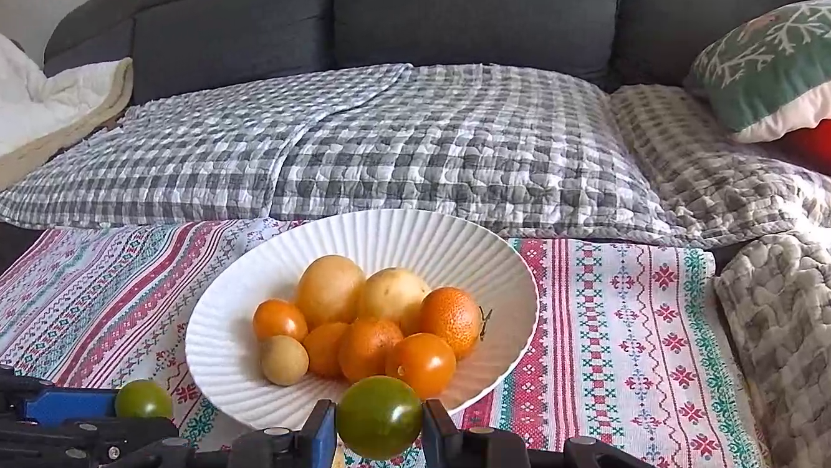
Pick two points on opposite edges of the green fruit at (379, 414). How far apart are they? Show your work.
Actual size ≈ 2.5 cm
Edge pixels: (379, 375), (379, 459)
Apparent size = 459 − 375 = 84 px
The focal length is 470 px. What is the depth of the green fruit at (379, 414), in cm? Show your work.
Distance from the camera = focal length × actual size ÷ apparent size = 470 × 2.5 ÷ 84 = 14.0 cm
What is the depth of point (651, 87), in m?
0.614
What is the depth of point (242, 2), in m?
0.864
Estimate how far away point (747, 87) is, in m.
0.301
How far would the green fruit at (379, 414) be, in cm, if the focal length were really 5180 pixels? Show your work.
Distance from the camera = focal length × actual size ÷ apparent size = 5180 × 2.5 ÷ 84 = 154.2 cm
